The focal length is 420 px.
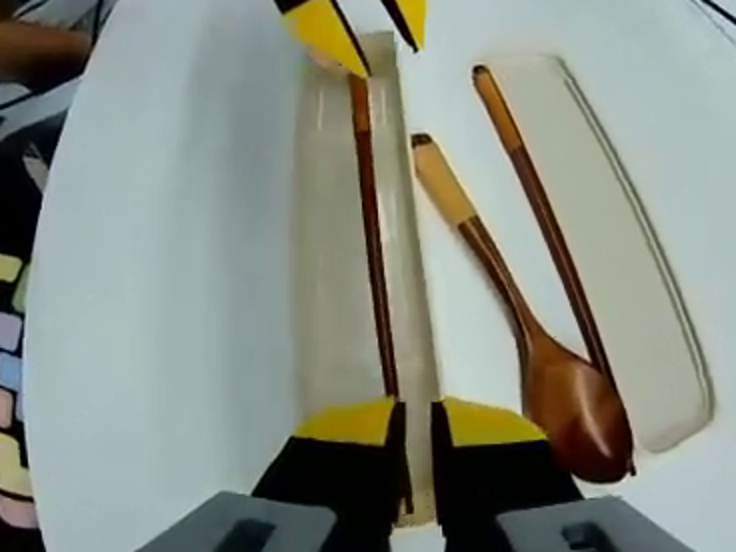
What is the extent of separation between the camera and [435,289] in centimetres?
18.0

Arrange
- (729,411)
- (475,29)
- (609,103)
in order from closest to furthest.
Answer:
(729,411), (609,103), (475,29)

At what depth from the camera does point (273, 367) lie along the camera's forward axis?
0.566ft

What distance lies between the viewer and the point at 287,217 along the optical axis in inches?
7.67

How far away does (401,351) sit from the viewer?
171 mm

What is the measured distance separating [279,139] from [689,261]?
23.0 centimetres

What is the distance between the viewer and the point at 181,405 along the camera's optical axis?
0.167 metres

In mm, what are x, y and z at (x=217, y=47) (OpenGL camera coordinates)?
(-107, 148, -241)

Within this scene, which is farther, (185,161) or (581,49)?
(581,49)

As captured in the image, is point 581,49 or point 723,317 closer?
point 723,317

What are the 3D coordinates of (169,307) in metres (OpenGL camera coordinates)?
(-0.093, -0.017, -0.182)

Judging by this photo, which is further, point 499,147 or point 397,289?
point 499,147

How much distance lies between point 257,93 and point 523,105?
15.5 centimetres

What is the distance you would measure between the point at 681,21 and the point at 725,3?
0.455 feet

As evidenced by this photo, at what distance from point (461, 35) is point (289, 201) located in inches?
6.22

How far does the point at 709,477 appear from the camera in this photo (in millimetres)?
139

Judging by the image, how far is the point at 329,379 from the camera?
0.553 feet

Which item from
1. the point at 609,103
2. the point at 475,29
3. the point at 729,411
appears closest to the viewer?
the point at 729,411

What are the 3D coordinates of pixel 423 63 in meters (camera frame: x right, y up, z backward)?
(0.031, 0.126, -0.227)

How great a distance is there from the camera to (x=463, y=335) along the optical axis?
173mm

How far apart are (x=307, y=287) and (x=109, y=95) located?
20.5 cm

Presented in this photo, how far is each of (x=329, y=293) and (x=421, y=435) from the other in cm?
7.0

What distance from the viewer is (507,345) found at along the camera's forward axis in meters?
0.171
